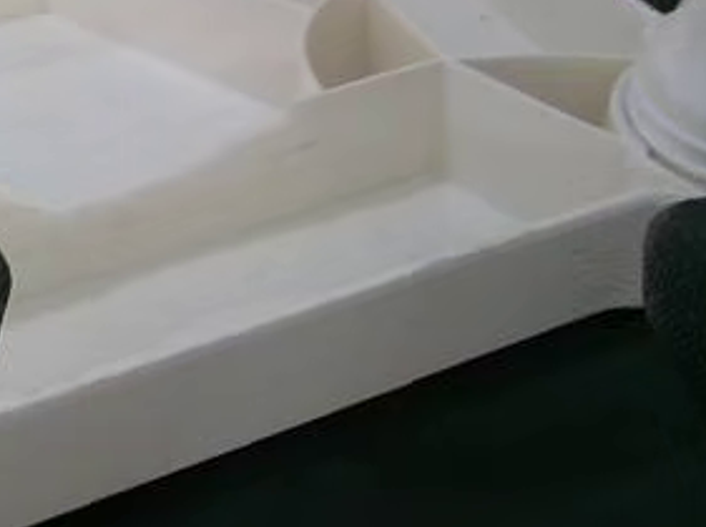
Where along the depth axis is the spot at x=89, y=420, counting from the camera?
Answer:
Approximately 6.6 in.
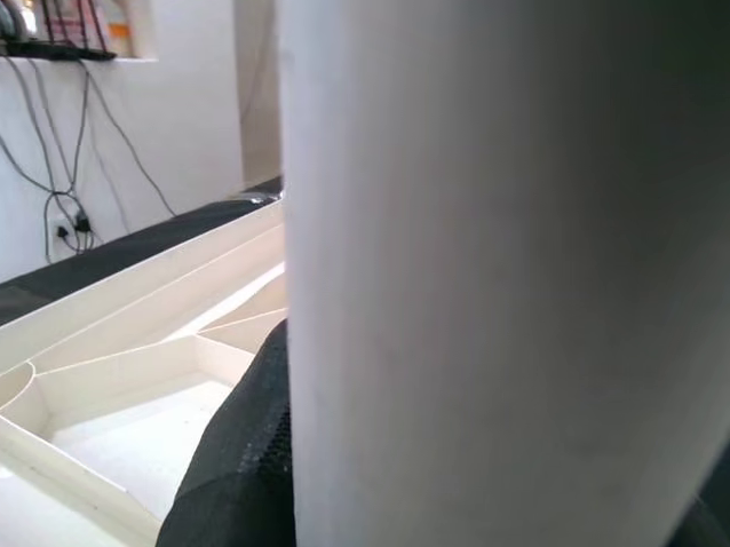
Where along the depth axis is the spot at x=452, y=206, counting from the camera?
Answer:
Approximately 1.8 in.
